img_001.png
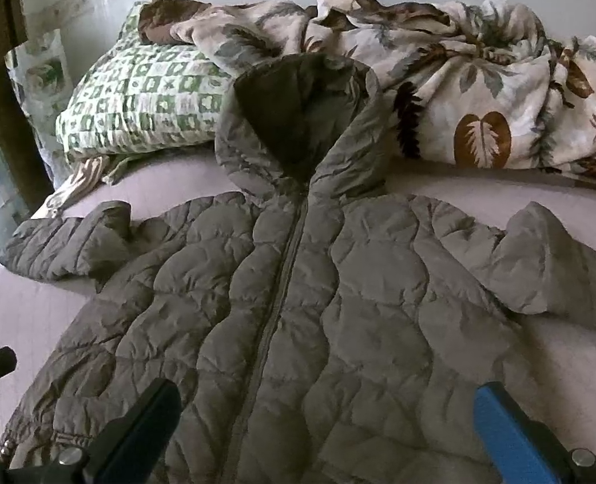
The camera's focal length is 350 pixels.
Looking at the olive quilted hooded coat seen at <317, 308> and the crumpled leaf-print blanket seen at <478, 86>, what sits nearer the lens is the olive quilted hooded coat.
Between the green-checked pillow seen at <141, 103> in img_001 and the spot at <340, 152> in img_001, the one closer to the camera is the spot at <340, 152> in img_001.
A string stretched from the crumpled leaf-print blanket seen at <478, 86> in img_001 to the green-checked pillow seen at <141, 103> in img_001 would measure 0.645 metres.
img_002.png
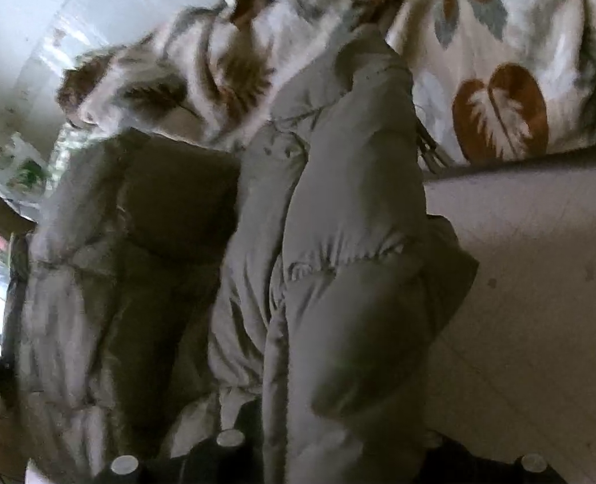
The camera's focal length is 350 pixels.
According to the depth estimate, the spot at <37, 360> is 0.186 metres from the camera.
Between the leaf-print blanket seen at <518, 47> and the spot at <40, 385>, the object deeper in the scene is the leaf-print blanket seen at <518, 47>.
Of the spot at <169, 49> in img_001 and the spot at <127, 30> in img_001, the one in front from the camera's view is the spot at <169, 49> in img_001.
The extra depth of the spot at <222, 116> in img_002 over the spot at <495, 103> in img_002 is 0.145 metres.
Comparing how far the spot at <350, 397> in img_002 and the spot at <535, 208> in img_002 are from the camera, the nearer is the spot at <350, 397> in img_002.
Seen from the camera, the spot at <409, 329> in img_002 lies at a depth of 0.076 metres.
